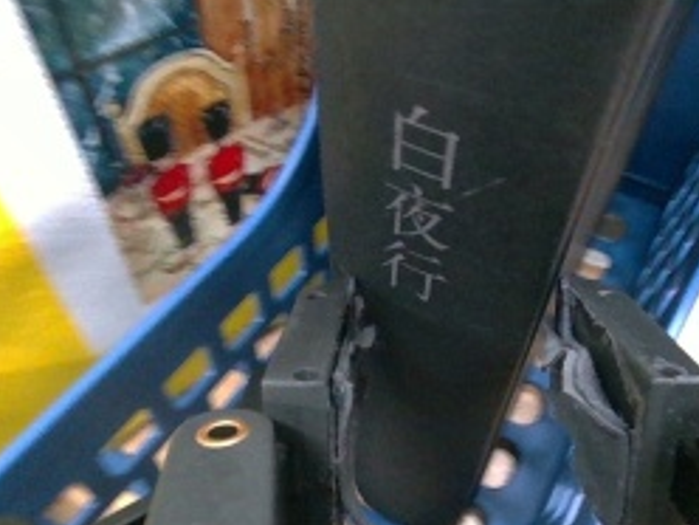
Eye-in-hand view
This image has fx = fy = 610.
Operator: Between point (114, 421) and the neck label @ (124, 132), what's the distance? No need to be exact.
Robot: I can't find the neck label in this picture.
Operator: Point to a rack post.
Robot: I don't see any rack post in this image.
Operator: How far is the black book @ (486, 156) from where the picture was taken? No need to be exact.
Robot: roughly 8 cm
Operator: i need the depth for point (491, 97)
No need to be exact.
Robot: roughly 8 cm
